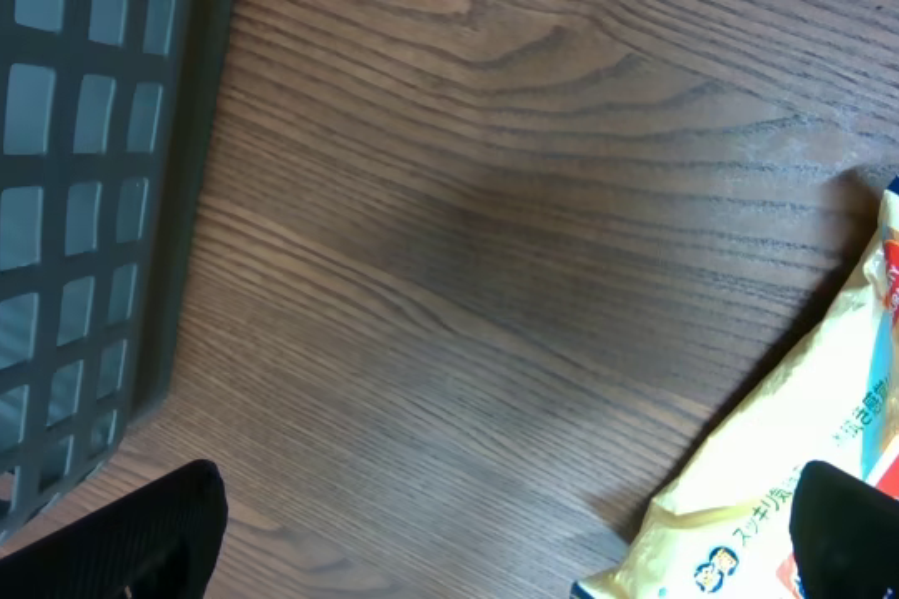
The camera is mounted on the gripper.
How far is the packet at pixel [893, 398] laterally from where the fingertips are? right by 143 mm
Determine if the end effector, advanced 130 mm along its pointing direction, would still be short of the packet at pixel [893, 398]. True or false? false
